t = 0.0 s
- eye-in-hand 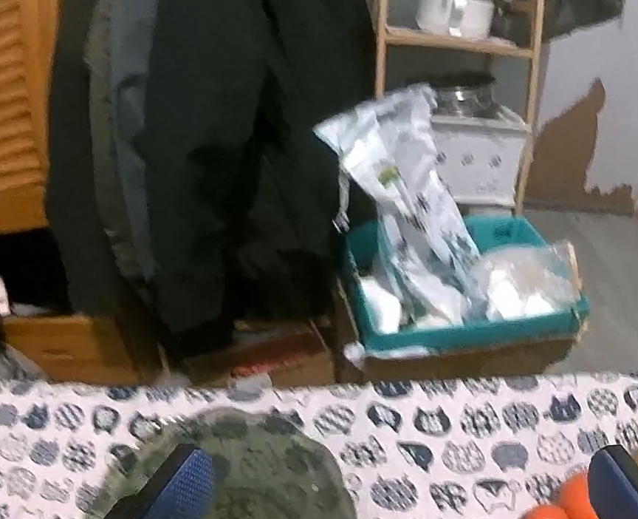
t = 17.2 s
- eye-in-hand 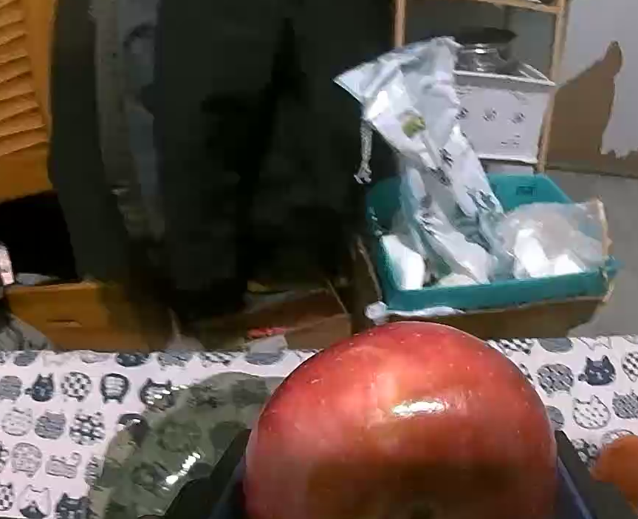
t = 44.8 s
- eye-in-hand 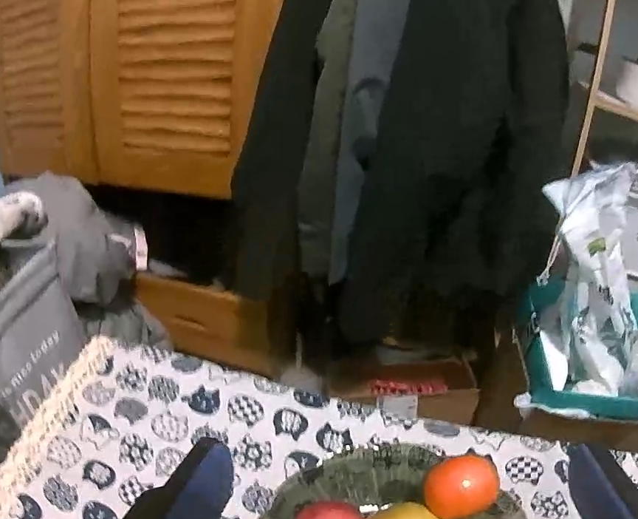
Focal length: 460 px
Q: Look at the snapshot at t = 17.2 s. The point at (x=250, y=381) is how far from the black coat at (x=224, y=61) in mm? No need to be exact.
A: 360 mm
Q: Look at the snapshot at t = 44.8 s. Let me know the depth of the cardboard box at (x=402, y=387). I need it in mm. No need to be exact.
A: 833 mm
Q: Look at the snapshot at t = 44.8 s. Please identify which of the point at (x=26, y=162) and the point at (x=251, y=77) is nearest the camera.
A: the point at (x=251, y=77)
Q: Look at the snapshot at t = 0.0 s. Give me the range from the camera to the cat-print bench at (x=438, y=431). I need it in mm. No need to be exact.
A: 415 mm
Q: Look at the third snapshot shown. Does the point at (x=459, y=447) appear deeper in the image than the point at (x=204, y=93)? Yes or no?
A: no
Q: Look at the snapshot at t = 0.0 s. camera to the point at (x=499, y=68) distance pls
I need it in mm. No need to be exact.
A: 1013 mm
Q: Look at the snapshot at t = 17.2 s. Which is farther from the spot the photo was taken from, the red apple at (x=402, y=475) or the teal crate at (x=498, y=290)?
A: the teal crate
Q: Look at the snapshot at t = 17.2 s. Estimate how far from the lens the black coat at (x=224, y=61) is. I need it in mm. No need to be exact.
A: 496 mm
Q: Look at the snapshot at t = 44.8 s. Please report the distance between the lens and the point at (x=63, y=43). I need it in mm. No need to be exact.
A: 705 mm
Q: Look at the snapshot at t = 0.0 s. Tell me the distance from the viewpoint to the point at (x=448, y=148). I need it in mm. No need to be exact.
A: 781 mm
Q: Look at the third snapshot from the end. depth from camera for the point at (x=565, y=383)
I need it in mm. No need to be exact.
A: 440 mm
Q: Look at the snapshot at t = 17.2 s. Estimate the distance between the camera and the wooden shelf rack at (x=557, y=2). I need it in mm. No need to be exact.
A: 637 mm
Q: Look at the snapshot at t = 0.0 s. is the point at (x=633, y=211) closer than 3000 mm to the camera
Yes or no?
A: yes
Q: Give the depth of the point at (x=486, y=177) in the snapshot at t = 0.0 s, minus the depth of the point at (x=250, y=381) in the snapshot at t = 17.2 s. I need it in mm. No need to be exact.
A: 395 mm
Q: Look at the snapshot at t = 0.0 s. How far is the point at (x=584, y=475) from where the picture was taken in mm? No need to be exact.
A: 317 mm
